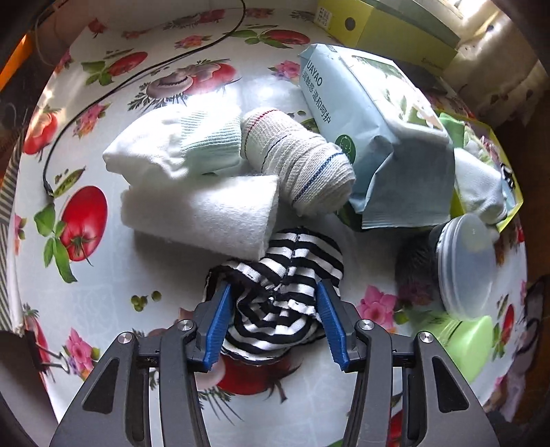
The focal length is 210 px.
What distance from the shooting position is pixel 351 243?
5.64 inches

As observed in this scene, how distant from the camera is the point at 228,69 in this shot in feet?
0.59

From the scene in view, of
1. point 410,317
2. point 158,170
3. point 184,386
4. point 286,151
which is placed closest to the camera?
point 184,386

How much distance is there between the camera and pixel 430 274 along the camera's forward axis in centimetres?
10.5

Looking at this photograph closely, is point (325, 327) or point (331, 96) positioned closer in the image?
point (325, 327)

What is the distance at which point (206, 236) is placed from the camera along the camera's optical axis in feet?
0.36

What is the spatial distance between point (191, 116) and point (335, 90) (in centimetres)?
9.9

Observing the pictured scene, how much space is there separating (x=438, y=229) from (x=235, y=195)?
131 millimetres

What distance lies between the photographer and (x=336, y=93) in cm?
12.2

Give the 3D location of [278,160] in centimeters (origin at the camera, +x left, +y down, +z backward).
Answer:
(-0.3, -3.9, -11.3)

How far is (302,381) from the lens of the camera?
116mm

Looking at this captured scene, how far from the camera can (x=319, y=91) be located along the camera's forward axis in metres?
0.14

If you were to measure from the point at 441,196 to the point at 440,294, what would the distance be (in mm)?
77

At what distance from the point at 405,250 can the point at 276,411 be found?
0.15 metres

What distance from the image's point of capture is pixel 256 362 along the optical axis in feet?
0.34

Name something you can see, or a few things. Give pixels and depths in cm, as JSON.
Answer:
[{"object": "black-and-white striped sock", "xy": [275, 292], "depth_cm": 10.9}, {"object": "pale blue tissue pack", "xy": [378, 138], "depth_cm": 10.1}, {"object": "rolled white towel", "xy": [203, 213], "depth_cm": 10.5}, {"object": "flowered tablecloth", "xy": [103, 292], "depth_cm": 11.6}, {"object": "folded white cloth", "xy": [172, 144], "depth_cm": 9.1}]

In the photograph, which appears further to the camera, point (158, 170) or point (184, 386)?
point (158, 170)

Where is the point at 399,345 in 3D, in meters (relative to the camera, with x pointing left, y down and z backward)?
(-0.052, 0.047, -0.066)
